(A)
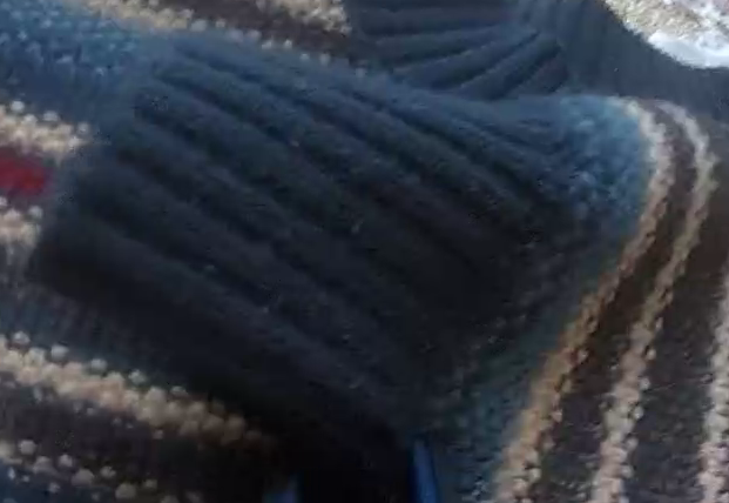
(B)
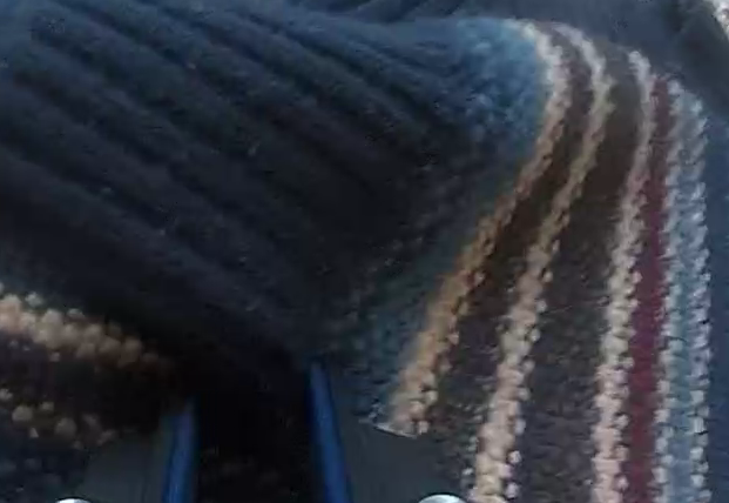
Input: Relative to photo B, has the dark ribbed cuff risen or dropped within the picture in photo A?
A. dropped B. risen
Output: A.
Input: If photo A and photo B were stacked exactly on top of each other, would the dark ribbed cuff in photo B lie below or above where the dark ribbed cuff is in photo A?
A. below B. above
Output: B.
